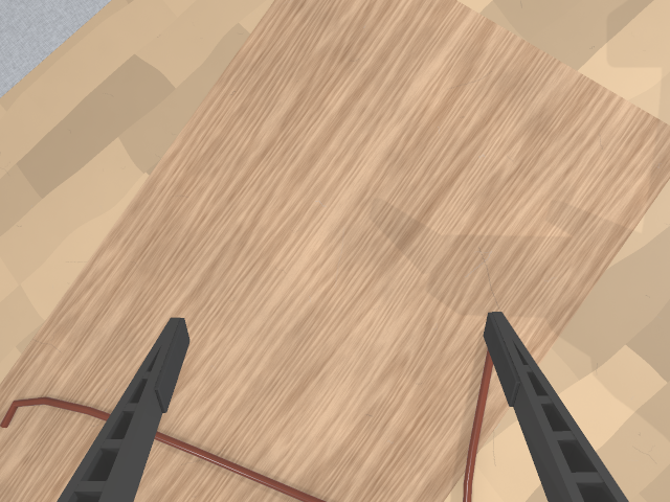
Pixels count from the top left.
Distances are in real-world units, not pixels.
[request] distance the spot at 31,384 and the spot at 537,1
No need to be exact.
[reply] 17in
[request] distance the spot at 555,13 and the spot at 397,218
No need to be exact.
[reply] 7in
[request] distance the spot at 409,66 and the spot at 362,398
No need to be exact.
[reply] 9in
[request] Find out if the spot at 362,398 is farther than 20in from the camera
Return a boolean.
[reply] False
